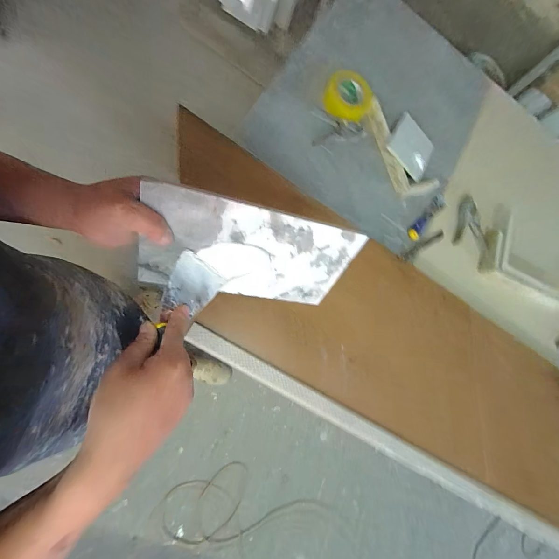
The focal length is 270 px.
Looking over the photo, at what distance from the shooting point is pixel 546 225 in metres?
1.039

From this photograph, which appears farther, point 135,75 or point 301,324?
point 135,75

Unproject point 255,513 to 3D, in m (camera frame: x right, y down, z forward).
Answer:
(-0.114, 1.133, 1.290)

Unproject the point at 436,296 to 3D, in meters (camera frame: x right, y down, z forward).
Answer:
(0.416, 0.046, 0.705)

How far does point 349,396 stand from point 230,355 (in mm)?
303

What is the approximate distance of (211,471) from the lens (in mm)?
1284

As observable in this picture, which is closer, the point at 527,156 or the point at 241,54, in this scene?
the point at 527,156

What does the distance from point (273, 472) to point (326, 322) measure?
1132 mm

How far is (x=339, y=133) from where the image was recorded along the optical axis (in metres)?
0.728

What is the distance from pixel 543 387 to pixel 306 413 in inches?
38.28

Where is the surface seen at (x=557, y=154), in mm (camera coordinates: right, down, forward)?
(1088, -490, 1039)

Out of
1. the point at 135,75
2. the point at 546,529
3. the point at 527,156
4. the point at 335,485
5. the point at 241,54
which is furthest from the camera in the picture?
the point at 135,75

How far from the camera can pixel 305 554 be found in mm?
1290

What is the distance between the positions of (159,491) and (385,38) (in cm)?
195.8

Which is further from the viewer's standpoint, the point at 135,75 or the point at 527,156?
the point at 135,75

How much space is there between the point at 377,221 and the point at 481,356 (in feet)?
1.539

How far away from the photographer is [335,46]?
33.71 inches

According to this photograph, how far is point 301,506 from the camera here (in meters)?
1.370

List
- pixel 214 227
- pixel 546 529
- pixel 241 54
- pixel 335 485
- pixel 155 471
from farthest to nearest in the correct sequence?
pixel 241 54
pixel 335 485
pixel 155 471
pixel 546 529
pixel 214 227

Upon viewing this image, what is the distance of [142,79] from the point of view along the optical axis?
1735 millimetres

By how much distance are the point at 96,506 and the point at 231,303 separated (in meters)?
0.399

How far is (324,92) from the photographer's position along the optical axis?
73.1cm

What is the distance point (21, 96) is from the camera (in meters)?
1.441
